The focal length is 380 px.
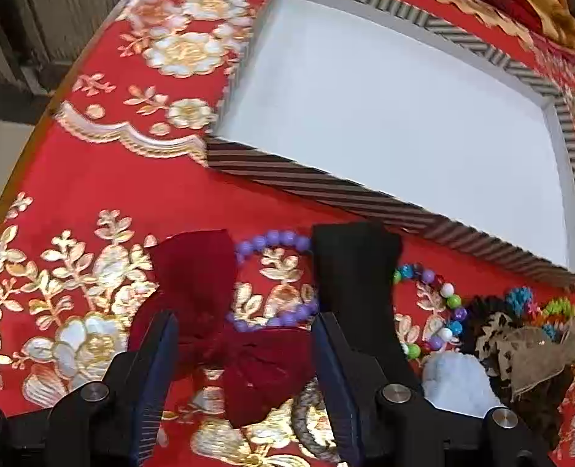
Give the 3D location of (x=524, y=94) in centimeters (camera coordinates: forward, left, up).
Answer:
(34.7, -27.4, 15.4)

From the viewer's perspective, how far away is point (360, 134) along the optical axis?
0.271 m

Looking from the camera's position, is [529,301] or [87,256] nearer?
[87,256]

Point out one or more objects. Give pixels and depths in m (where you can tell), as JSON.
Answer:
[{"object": "striped tray", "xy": [326, 191], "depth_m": 0.224}, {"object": "purple bead bracelet", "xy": [278, 239]}, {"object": "dark red velvet bow", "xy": [222, 322], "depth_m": 0.187}, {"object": "multicolored bead bracelet", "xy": [446, 307]}, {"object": "red floral tablecloth", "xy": [100, 194], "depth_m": 0.216}, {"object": "black band", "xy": [355, 285]}]

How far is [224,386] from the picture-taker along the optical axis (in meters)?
0.176

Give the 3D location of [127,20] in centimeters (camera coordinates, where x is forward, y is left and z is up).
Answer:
(26.2, 13.0, 18.2)

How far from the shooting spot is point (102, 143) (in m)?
0.227

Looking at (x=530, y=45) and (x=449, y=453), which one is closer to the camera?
(x=449, y=453)

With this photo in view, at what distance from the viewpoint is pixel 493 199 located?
0.279 metres

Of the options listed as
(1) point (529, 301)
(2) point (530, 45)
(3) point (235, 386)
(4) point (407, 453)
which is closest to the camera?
(4) point (407, 453)

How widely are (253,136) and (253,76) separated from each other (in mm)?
58

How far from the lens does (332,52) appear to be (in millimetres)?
301

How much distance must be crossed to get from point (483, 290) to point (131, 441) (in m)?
0.254

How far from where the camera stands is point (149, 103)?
24.8cm

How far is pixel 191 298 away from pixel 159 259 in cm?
2.6

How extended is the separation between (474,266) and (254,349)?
17.2 centimetres

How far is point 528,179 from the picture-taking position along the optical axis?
299 millimetres

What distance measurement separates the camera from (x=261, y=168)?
0.222m
